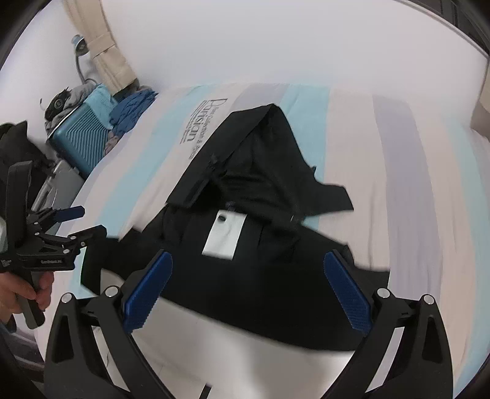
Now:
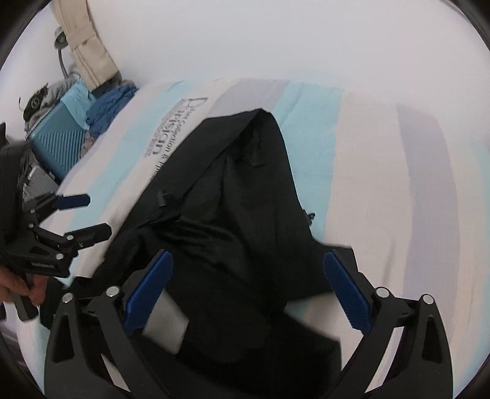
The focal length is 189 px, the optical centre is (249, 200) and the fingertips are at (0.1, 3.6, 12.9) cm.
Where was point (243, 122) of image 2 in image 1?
[262, 113]
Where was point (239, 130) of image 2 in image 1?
[260, 118]
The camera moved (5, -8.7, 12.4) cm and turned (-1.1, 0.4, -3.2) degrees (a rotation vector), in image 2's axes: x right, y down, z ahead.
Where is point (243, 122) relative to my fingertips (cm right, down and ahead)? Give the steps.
Match in image 1: (262, 113)
Lens distortion: too large to triangulate
Depth by eye ≈ 30.6 cm
Right of the camera ≈ -1.1 cm
Down from the camera ≈ -13.4 cm
From the fingertips = (right, down, depth) - fingertips = (-1.1, -13.4, 30.6) - (0.1, 3.6, 12.9) = (-1.2, -17.0, 17.7) cm
If I closed now, would that point be between the fingertips? no
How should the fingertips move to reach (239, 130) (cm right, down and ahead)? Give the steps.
Match in image 1: (260, 118)
Lens distortion: too large to triangulate
Depth by eye ≈ 29.9 cm
Right of the camera ≈ -1.7 cm
Down from the camera ≈ -11.7 cm
From the fingertips = (right, down, depth) - fingertips = (-1.7, -11.7, 29.9) - (0.1, 3.6, 12.9) = (-1.8, -15.3, 17.0) cm
If I closed now, would that point be between the fingertips? no
